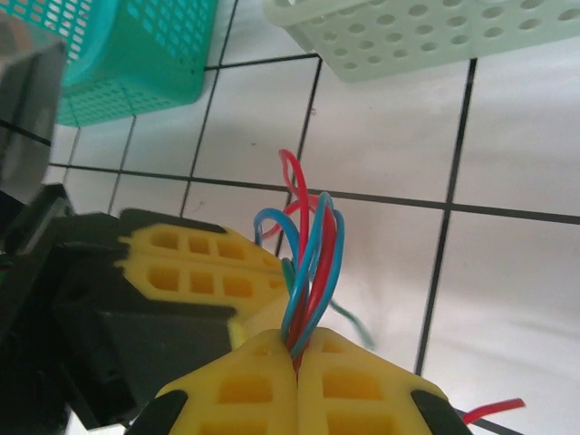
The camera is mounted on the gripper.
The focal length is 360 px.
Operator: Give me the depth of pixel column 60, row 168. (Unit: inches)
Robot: 16 in
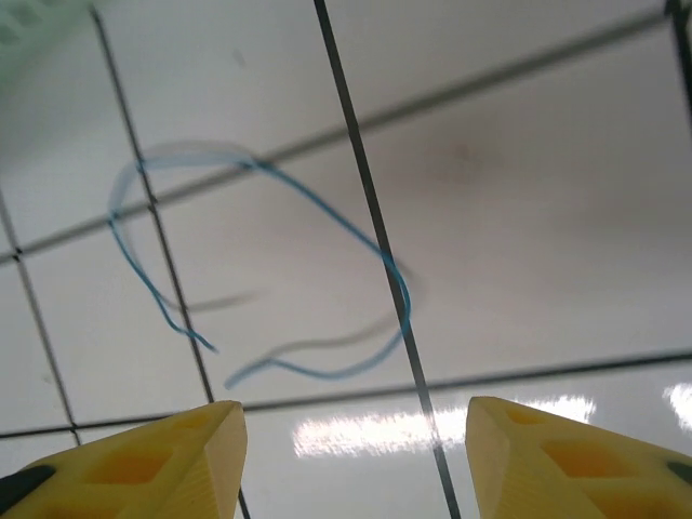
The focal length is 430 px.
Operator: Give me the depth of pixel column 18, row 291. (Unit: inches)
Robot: 9 in
